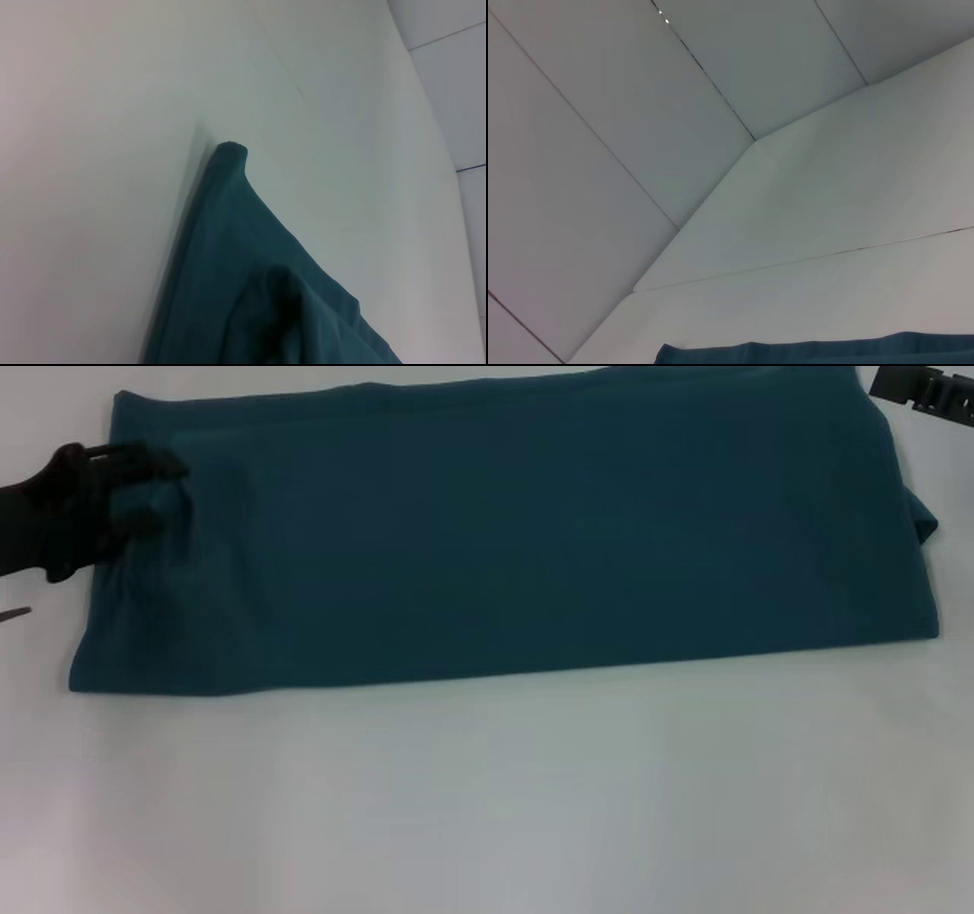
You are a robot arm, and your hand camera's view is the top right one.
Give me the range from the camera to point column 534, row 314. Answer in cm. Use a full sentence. Point column 534, row 314 has a depth from the camera of 92.3 cm.
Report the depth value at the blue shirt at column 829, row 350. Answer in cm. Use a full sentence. The distance between the lens and the blue shirt at column 829, row 350 is 44.3 cm.
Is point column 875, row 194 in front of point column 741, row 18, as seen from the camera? yes
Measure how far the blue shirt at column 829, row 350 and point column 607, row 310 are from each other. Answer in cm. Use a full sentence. The Euclidean distance from the blue shirt at column 829, row 350 to point column 607, row 310 measures 68.9 cm.
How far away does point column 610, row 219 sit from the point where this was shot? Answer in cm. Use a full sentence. The image puts point column 610, row 219 at a depth of 105.7 cm.
